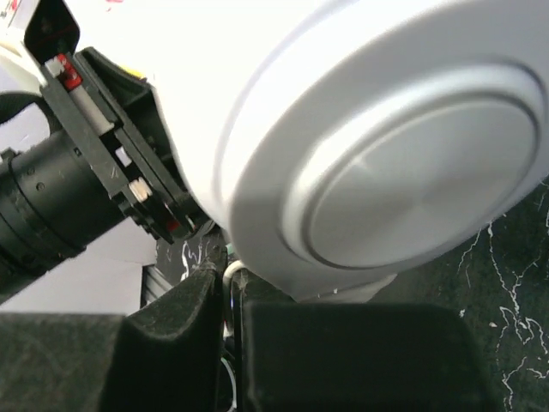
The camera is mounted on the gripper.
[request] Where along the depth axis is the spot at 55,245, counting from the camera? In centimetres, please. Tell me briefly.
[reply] In camera coordinates, the spot at 55,245 has a depth of 17.2 centimeters.
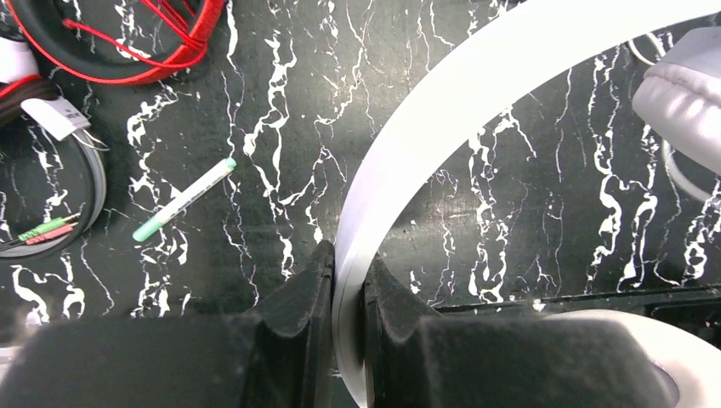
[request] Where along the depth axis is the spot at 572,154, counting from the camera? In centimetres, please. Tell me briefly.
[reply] In camera coordinates, the spot at 572,154 has a depth of 37.4 centimeters.
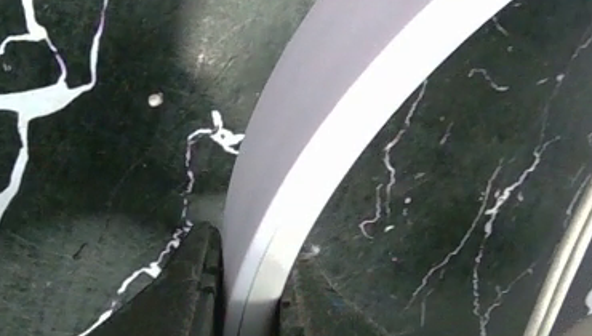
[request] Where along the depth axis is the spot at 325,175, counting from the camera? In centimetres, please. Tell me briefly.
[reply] In camera coordinates, the spot at 325,175 has a depth of 9.1 centimeters.
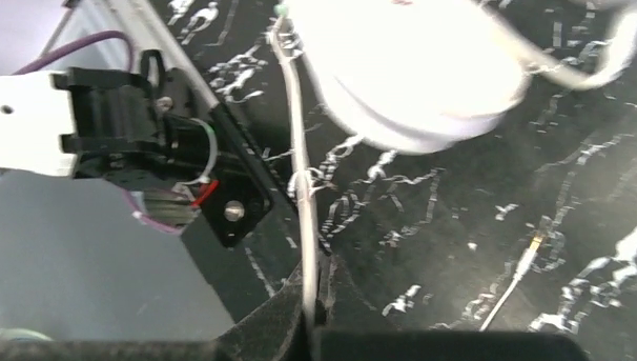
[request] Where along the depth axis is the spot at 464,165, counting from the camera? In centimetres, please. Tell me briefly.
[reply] In camera coordinates, the spot at 464,165 has a depth of 33.8 centimeters.
